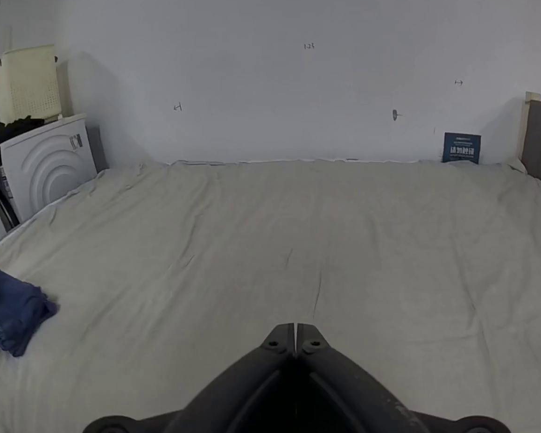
Estimate the real-world distance between the surface at (164, 306) and the surface at (124, 374). Reply in plain English.

The 3D distance between the surface at (164, 306) and the surface at (124, 374) comes to 12.9 cm.

Is the surface at (246, 384) more in the foreground than the surface at (129, 297)? Yes or no?

yes

Work out how far the surface at (413, 301) is from the camera's viewpoint. Reply in plain English.

From where the picture was taken, the surface at (413, 301) is about 33.7 cm away.

How far away does the surface at (124, 374) sit from the point where this was shot? Reply in plain English.

The surface at (124, 374) lies at roughly 28.0 cm from the camera.

the depth at the surface at (126, 6)? Reply in plain English.

Along the camera's viewing axis, the surface at (126, 6) is 96.7 cm out.

